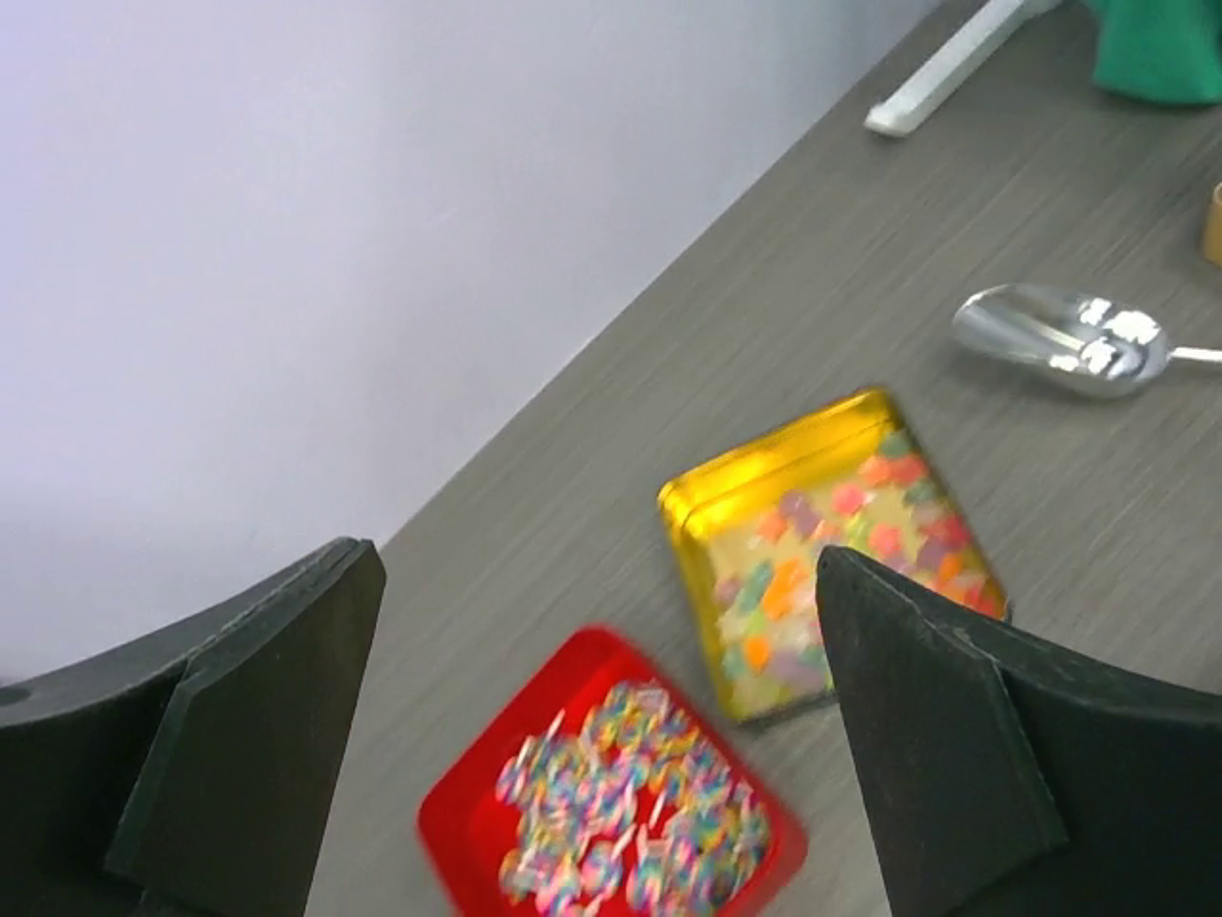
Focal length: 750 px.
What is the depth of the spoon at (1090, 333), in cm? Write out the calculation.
Actual size ≈ 6.0 cm
Edges: (1068, 389), (1104, 298)
Apparent size = sqrt((1104 - 1068)^2 + (389 - 298)^2) = 98 px
Depth = focal length * actual size / apparent size = 750 * 6.0 / 98 = 45.9 cm
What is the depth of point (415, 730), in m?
0.591
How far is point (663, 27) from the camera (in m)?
0.563
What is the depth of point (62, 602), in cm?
57.8
